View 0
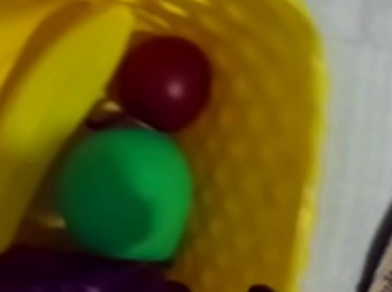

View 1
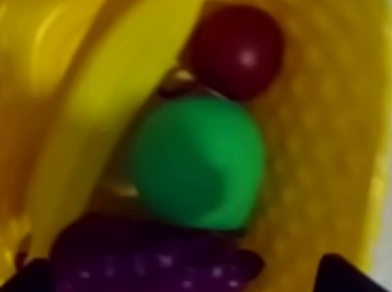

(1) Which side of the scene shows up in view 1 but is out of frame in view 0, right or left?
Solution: left
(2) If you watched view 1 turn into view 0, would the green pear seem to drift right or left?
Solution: left
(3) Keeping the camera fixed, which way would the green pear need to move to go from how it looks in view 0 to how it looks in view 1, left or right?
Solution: right
